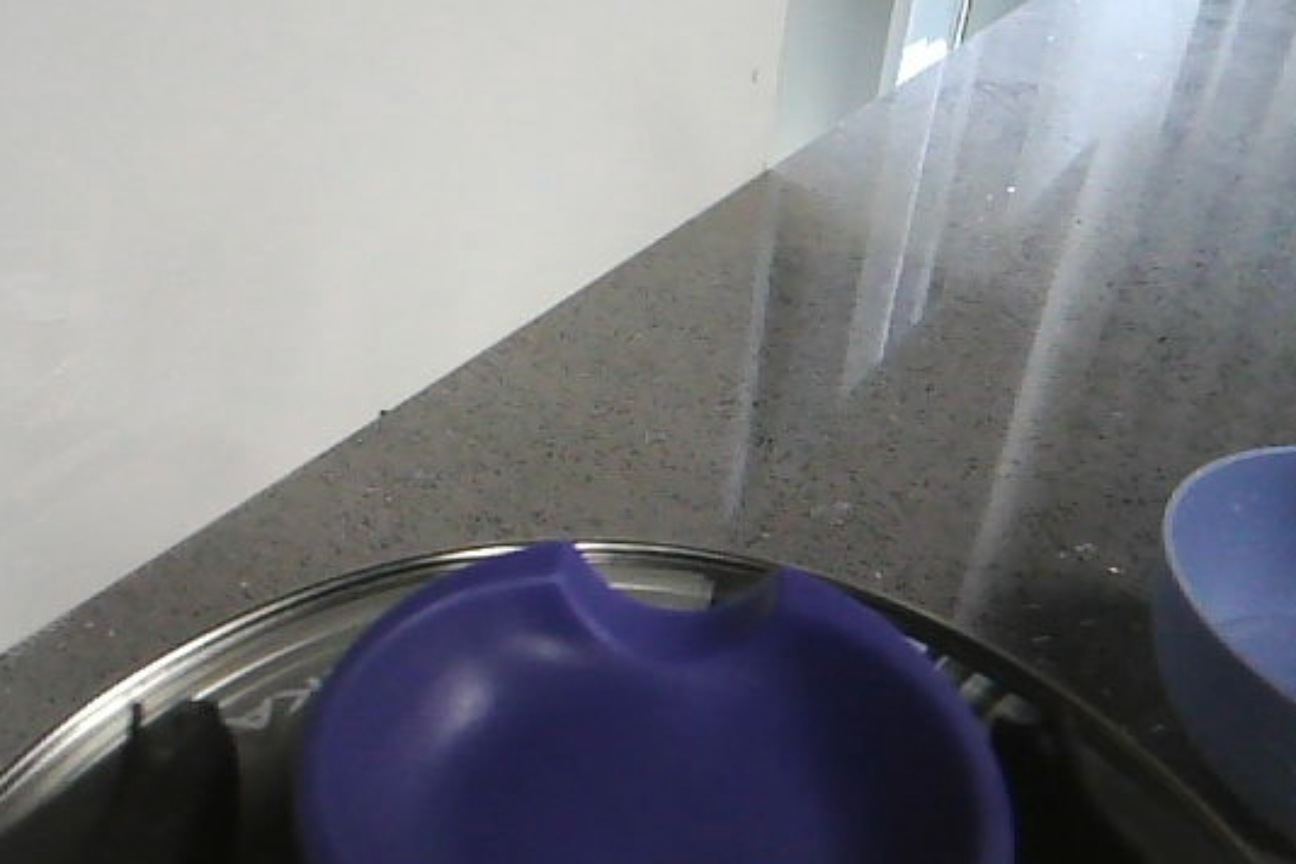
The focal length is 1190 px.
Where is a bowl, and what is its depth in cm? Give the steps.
Position in the image: (627, 840)
Edges: (299, 814), (1008, 814)
Apparent size = 1008 - 299 = 709 px
True size ≈ 5.6 cm
Distance = focal length × true size / apparent size = 1190 × 5.6 / 709 = 9.4 cm
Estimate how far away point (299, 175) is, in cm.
40.1
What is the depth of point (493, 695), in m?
0.110
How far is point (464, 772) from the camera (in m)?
0.104
